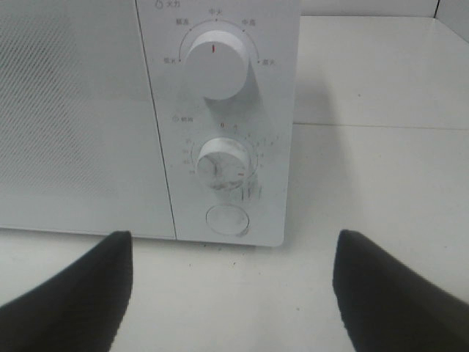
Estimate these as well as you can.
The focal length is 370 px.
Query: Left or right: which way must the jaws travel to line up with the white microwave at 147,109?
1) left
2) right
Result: 1)
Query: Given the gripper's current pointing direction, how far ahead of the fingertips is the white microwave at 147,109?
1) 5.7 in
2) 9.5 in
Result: 1)
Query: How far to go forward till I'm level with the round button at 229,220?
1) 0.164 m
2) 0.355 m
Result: 1)
